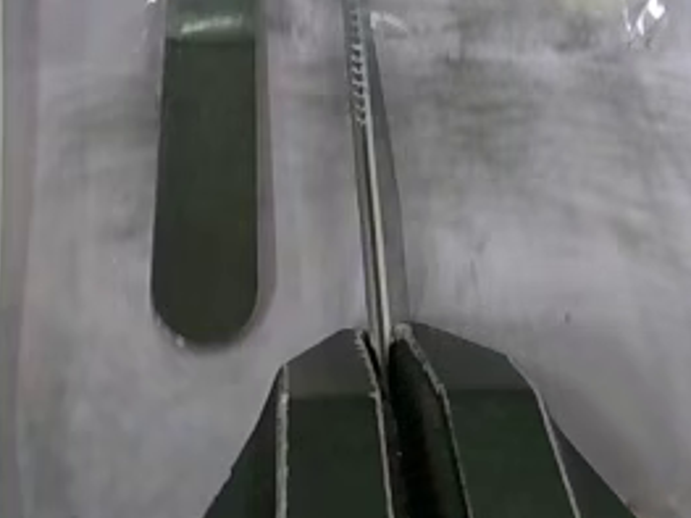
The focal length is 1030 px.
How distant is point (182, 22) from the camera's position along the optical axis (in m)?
0.119

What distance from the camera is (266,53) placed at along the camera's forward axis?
119 mm

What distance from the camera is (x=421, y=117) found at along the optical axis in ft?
0.383

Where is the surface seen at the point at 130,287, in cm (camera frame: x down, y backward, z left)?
(0.3, -10.6, 2.2)

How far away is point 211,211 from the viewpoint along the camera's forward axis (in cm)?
10.9

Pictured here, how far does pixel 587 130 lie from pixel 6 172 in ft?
0.212

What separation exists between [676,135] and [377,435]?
0.061 metres

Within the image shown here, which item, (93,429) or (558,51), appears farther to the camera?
(558,51)

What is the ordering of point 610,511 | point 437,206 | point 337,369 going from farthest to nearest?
point 437,206, point 337,369, point 610,511

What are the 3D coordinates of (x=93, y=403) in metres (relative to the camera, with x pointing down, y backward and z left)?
(0.014, -0.101, 0.025)

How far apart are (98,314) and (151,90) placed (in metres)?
0.027

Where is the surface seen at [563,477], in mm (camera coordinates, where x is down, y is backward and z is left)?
(15, -71, -15)

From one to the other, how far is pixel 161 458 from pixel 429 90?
0.167ft

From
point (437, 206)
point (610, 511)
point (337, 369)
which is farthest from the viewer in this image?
point (437, 206)

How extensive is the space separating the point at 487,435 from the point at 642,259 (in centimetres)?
4.6

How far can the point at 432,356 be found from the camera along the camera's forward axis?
0.302ft

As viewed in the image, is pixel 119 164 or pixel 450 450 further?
pixel 119 164

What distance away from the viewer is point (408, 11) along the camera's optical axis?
122 millimetres

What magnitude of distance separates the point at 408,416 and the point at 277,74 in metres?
0.046

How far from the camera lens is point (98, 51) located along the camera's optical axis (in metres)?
0.117

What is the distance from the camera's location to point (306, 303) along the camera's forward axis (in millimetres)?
106

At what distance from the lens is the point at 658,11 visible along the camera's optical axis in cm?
12.5

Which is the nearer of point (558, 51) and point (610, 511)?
point (610, 511)
